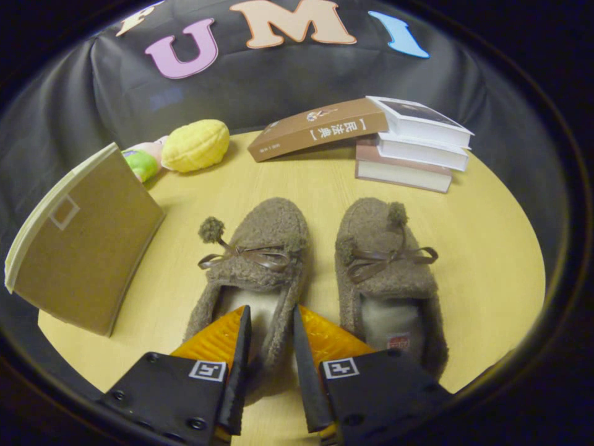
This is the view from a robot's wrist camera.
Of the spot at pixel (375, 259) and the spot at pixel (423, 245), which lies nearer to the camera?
The spot at pixel (375, 259).
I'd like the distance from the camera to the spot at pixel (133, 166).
Approximately 35 cm.
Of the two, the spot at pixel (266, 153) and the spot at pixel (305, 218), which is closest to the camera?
The spot at pixel (305, 218).
